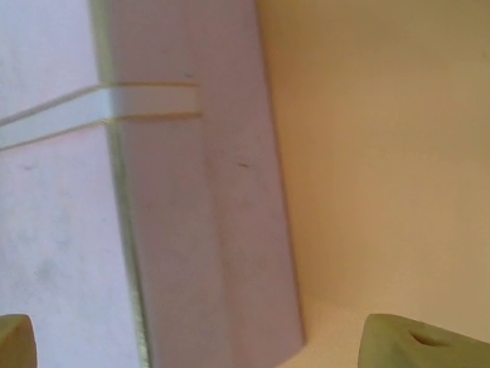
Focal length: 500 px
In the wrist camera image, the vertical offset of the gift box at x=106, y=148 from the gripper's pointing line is 0.6 inches up.
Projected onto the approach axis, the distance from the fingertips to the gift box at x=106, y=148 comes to 2.0 inches.
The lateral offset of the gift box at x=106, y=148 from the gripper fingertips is 1.0 inches left.
